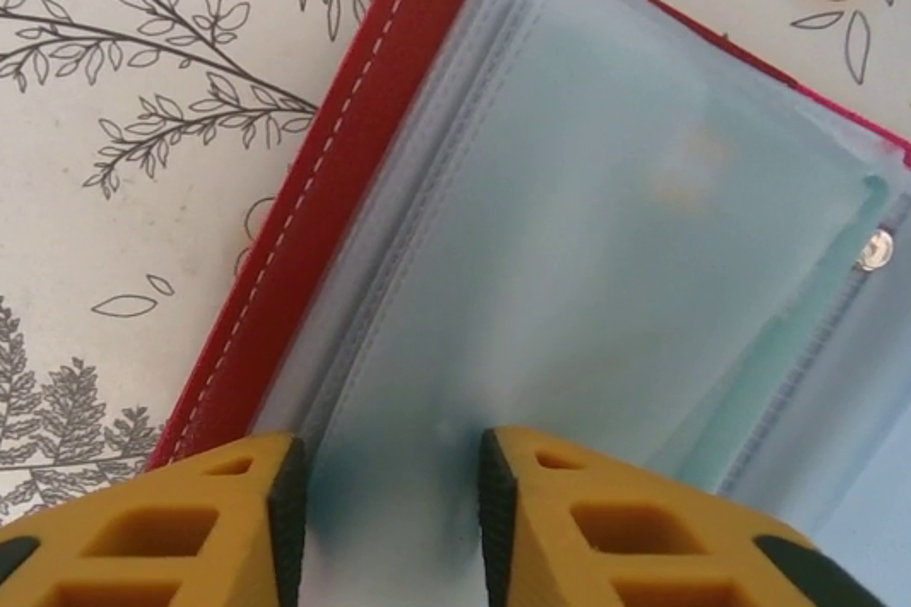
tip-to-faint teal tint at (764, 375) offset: right by 2.3 inches, up by 0.2 inches, forward by 0.5 inches
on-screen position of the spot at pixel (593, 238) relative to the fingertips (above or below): above
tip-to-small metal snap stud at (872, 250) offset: right by 2.9 inches, up by 0.9 inches, forward by 0.8 inches
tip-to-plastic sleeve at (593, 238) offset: right by 1.1 inches, up by 1.2 inches, forward by 0.4 inches
